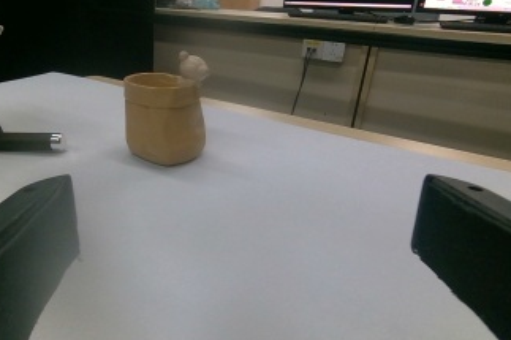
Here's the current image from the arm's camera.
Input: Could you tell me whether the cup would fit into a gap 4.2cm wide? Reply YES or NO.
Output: NO.
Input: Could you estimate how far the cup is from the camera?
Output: About 32.8cm.
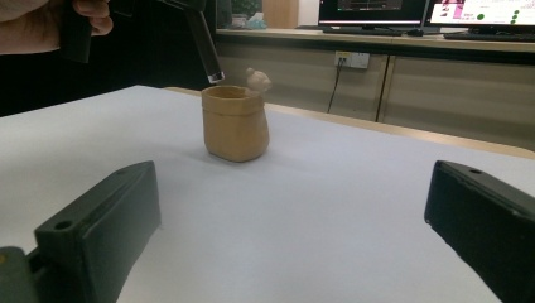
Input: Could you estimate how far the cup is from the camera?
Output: About 31.4cm.
